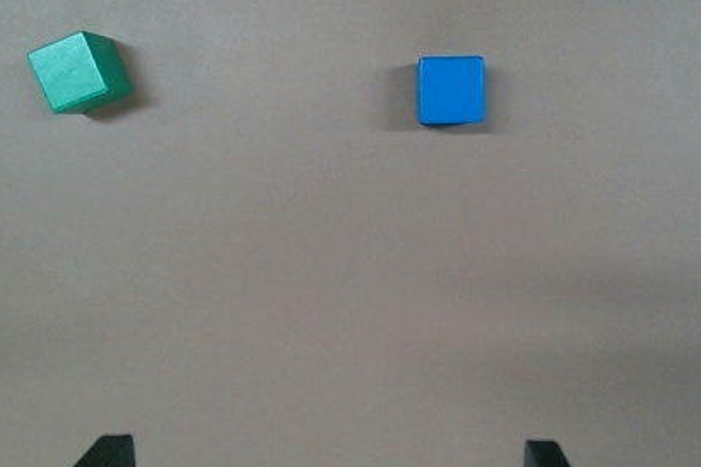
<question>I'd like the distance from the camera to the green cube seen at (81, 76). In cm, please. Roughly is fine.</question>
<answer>It's 50 centimetres away.</answer>
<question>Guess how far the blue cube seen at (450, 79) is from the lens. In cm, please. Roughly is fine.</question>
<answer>It's 50 centimetres away.</answer>
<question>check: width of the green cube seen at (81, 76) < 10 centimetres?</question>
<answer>Yep</answer>
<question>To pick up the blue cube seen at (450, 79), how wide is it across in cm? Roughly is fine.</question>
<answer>It measures about 5 centimetres.</answer>
